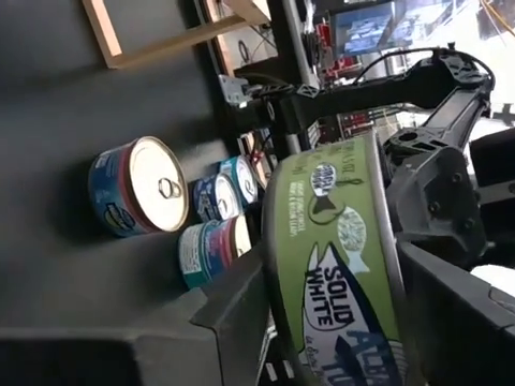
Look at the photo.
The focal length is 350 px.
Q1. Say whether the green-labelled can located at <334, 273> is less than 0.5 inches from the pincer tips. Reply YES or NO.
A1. NO

